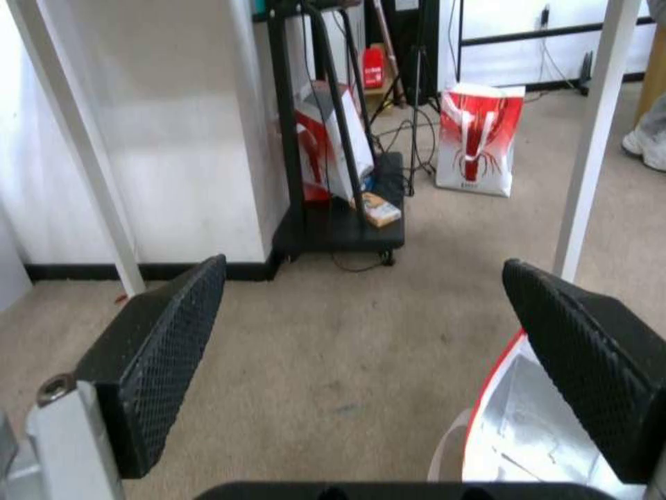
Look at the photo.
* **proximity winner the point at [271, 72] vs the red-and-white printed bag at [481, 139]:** the point at [271, 72]
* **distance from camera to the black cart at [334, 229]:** 42.4 inches
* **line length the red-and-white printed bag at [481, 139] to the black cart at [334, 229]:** 24.6 inches
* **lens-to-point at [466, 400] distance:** 26.1 inches
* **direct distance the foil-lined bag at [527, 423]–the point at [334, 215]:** 32.6 inches
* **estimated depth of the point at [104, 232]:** 37.9 inches
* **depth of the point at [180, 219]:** 39.9 inches
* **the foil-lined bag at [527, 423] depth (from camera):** 14.7 inches
